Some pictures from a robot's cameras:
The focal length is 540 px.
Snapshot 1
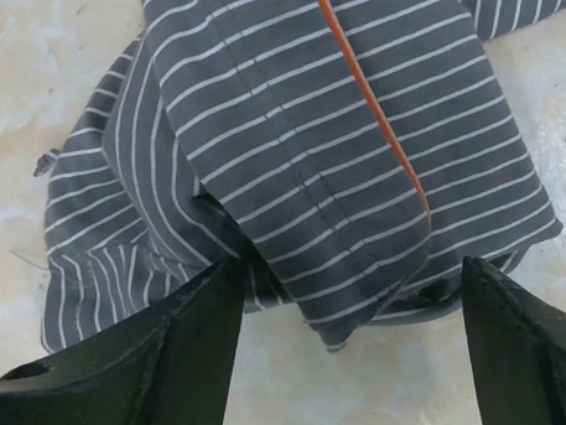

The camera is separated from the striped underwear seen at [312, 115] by 12.8 cm.
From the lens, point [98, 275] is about 19.0 cm away.
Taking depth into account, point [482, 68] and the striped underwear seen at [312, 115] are 5.1 cm apart.
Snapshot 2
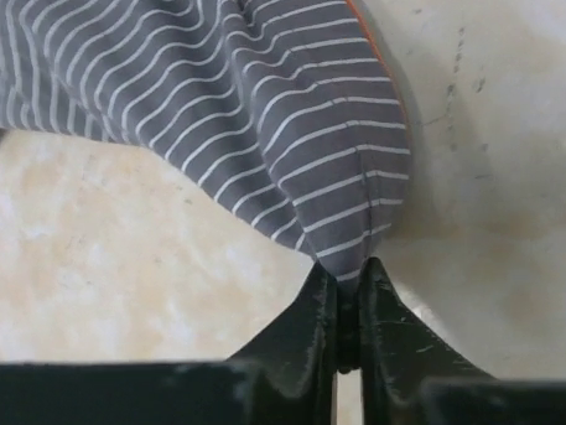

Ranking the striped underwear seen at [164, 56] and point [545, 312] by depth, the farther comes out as the striped underwear seen at [164, 56].
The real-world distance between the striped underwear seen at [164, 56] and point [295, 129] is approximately 5.6 cm.
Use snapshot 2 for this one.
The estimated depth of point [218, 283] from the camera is 20.2 cm.
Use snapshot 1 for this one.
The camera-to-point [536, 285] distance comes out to 16.9 cm.
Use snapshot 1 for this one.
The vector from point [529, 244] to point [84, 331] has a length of 14.8 cm.
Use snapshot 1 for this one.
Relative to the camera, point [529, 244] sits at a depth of 15.4 cm.
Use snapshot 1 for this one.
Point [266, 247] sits 13.4 cm from the camera.
